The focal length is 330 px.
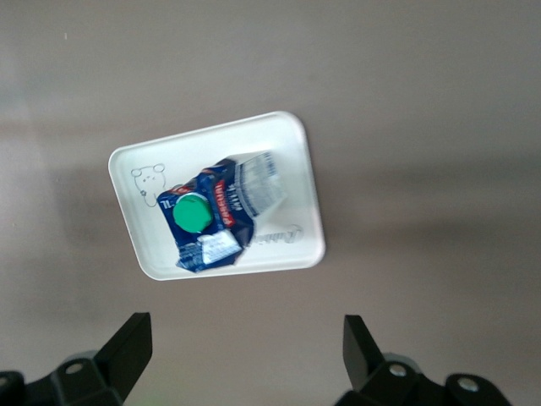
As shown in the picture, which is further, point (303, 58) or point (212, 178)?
point (303, 58)

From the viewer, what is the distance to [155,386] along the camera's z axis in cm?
62.6

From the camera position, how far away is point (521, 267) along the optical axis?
412mm

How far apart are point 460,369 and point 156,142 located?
0.55 meters

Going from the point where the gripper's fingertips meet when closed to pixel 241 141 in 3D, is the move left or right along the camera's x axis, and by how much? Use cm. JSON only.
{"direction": "left", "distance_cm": 3.2}

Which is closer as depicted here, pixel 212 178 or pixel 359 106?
pixel 212 178

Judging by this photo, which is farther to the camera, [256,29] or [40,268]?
[40,268]

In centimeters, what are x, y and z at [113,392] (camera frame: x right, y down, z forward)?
(-4.7, 5.6, 9.6)

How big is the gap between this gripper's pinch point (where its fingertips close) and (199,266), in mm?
170

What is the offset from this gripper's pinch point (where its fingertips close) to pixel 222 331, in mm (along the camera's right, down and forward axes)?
(-73, 155, 387)

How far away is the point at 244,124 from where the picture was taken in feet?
1.46

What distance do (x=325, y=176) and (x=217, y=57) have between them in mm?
213

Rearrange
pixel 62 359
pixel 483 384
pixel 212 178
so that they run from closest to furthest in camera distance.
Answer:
pixel 483 384 < pixel 212 178 < pixel 62 359

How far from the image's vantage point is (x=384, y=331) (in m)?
0.48

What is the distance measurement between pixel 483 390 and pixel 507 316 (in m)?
0.43

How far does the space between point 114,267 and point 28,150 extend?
0.24 metres

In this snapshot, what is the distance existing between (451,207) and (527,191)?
0.276ft

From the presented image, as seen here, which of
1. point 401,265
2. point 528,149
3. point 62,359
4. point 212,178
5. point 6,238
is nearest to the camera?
point 212,178

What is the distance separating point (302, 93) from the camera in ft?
1.37

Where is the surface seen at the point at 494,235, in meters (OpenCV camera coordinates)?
(0.280, 0.039, 0.410)

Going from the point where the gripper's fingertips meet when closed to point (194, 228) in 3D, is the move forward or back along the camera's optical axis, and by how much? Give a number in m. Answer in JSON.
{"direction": "forward", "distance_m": 0.142}

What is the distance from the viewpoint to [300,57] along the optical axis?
1.336 ft

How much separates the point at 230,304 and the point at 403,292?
26.7cm

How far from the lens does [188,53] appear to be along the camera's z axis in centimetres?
43.8

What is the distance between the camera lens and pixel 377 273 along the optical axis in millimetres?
459

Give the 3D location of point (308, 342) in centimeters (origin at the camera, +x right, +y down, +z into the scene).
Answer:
(5.6, 21.8, 51.7)

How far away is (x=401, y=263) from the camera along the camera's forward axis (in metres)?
0.45
